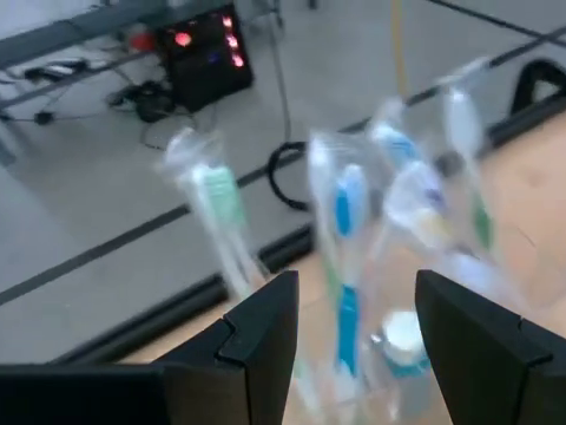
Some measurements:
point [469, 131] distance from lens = 0.17 metres
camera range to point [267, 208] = 1.60 metres
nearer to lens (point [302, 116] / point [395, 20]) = point [302, 116]
